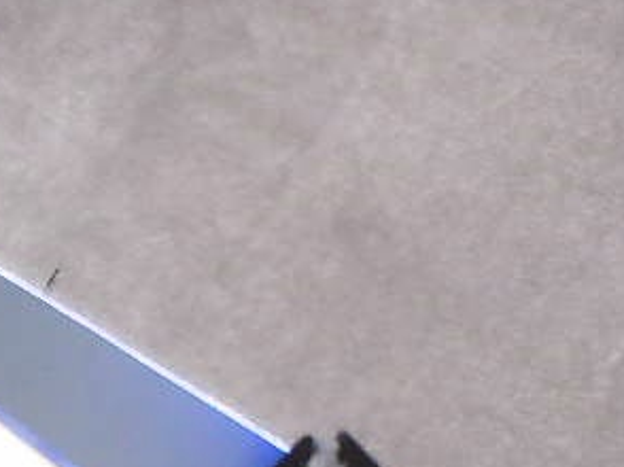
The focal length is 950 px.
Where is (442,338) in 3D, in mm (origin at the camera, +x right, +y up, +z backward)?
(45, -36, -324)

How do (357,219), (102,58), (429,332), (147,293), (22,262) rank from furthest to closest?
(102,58) → (22,262) → (147,293) → (357,219) → (429,332)

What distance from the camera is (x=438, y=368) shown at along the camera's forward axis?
32.0 cm

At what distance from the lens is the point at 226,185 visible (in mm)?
383

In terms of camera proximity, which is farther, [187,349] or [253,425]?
[187,349]

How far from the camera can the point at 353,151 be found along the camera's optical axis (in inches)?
14.41

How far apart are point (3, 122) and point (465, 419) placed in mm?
259

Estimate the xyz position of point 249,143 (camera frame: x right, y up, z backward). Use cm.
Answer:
(-2.5, 3.6, -38.6)

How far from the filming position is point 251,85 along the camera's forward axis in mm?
397

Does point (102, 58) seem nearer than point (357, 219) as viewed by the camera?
No

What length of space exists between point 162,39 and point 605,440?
0.254 metres

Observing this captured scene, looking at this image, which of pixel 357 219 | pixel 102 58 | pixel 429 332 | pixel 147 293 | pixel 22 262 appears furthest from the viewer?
pixel 102 58

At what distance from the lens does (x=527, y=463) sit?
297 mm

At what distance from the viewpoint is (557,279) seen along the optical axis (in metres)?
0.316

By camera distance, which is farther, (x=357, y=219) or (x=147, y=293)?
(x=147, y=293)

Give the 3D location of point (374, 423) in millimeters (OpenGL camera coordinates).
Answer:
(21, -65, -321)

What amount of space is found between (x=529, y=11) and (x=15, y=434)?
25.6cm

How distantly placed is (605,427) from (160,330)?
16.9 cm

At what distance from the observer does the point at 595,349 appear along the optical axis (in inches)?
11.91

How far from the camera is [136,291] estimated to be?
37.9cm

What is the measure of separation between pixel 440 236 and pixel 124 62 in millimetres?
175

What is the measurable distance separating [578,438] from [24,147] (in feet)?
0.892

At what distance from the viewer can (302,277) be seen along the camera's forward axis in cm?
35.4
